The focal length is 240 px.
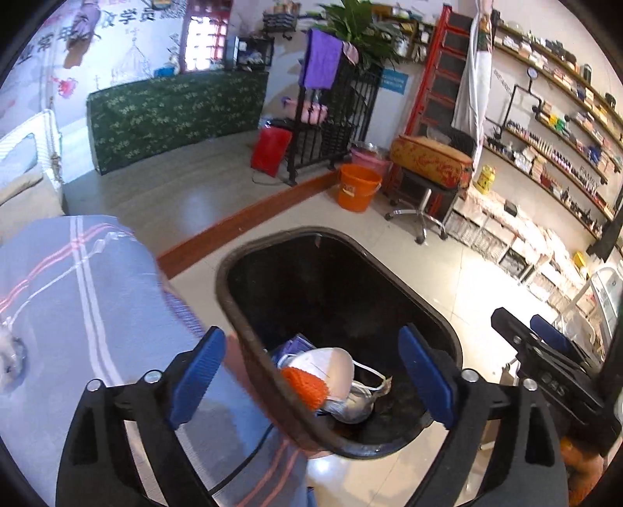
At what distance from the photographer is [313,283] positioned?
0.40 m

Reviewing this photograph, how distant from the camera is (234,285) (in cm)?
28.8

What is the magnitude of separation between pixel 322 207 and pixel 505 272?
1521 millimetres

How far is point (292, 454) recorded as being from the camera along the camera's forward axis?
0.15 meters

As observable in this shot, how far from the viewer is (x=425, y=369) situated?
0.07 meters

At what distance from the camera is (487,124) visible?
48.43 inches

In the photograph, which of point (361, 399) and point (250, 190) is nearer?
point (361, 399)

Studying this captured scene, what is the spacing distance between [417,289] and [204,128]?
2.25m

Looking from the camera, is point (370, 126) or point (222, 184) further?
point (370, 126)

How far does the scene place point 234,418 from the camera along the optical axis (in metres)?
0.13

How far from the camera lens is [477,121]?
1.12m

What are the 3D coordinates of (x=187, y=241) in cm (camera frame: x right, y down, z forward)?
(-55.7, -9.3, 95.9)

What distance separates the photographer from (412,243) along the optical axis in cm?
145.4

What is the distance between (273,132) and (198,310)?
1.18 metres

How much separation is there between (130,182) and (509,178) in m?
2.83

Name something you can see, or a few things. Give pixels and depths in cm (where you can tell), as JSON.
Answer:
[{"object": "orange bucket", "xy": [358, 188], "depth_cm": 147.5}, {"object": "white face mask", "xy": [331, 364], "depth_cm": 38.8}, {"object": "dark trash bin", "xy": [435, 316], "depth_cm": 26.6}, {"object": "orange foam net", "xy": [305, 387]}, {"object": "striped grey cloth", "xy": [78, 312]}]

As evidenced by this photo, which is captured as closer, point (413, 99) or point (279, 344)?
point (279, 344)

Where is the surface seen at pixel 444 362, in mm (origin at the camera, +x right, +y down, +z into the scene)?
(48, 36, 72)
